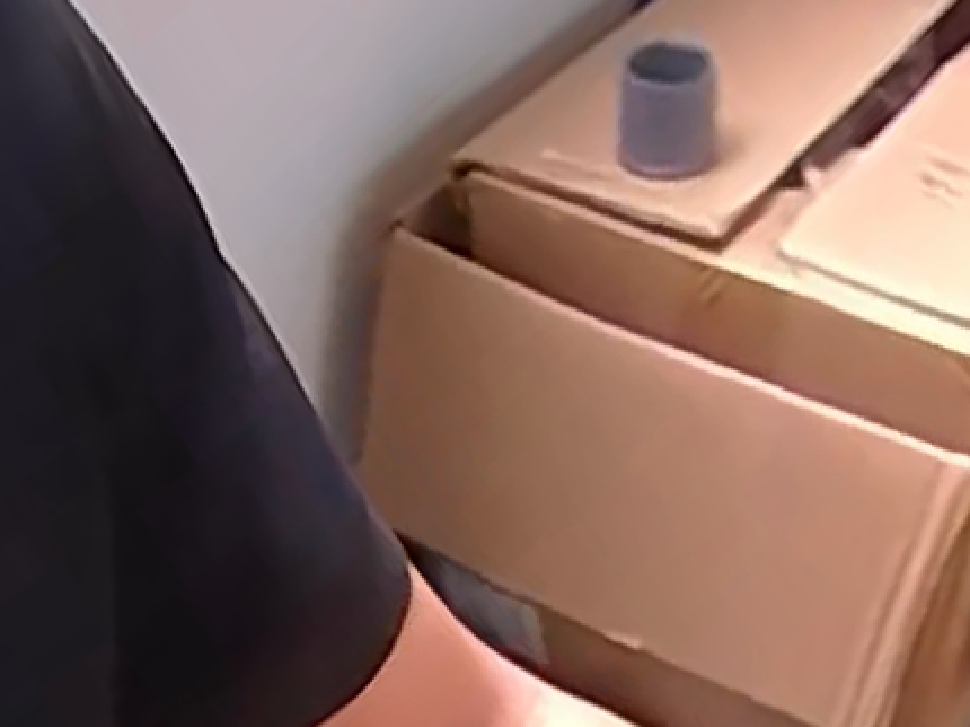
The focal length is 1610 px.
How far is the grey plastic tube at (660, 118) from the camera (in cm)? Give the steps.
Opposite edges: (667, 39), (667, 180)
Physical size ≈ 7.4 cm
Apparent size = 180 − 39 = 141 px
Distance = focal length × physical size ÷ apparent size = 1610 × 7.4 ÷ 141 = 84.5 cm
